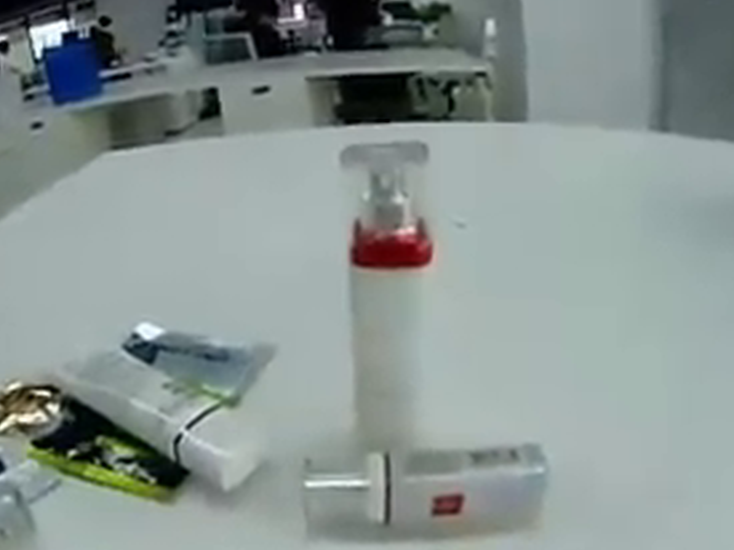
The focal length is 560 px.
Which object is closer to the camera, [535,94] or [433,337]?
[433,337]

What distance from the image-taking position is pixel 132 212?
720mm

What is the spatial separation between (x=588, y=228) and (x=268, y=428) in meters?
0.44

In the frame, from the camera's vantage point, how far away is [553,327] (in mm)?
419

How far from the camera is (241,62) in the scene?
333.2cm

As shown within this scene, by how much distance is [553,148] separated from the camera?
91.7cm

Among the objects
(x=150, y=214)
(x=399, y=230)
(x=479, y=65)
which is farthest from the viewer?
(x=479, y=65)

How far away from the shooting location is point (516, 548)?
241 mm

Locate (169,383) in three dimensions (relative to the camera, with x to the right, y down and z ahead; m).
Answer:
(-0.117, 0.065, 0.316)

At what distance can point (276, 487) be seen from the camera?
0.920 ft

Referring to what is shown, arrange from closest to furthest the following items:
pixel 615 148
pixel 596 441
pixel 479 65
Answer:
pixel 596 441, pixel 615 148, pixel 479 65

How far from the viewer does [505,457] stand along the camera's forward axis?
0.26 m

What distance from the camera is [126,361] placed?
33.7 centimetres

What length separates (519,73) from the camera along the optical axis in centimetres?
262.0

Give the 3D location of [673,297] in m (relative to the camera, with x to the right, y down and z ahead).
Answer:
(0.282, 0.012, 0.452)

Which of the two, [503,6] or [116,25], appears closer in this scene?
[503,6]

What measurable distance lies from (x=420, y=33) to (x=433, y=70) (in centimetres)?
134.3

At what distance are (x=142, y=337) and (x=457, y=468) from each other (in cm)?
27.8

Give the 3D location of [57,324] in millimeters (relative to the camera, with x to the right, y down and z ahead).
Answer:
(-276, 42, 447)

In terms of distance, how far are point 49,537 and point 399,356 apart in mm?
206

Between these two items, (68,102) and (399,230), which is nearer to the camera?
(399,230)

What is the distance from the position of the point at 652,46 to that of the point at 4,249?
9.635 feet

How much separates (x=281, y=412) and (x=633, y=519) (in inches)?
8.67
